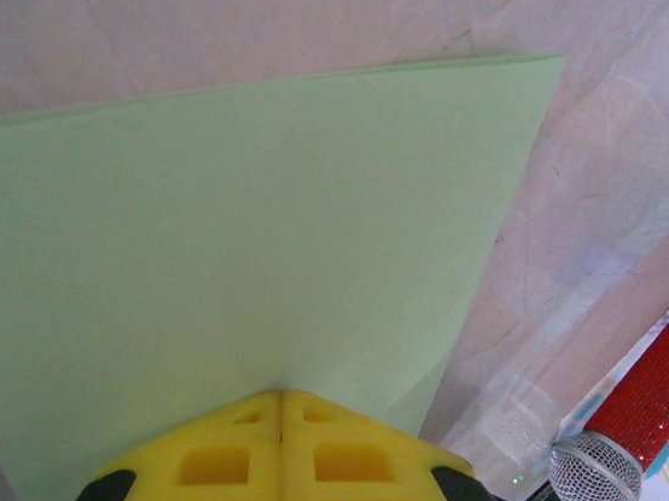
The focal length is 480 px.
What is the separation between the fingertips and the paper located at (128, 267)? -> Roughly 51 mm
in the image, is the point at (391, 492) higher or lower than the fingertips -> Lower
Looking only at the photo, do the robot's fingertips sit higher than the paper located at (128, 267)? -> No
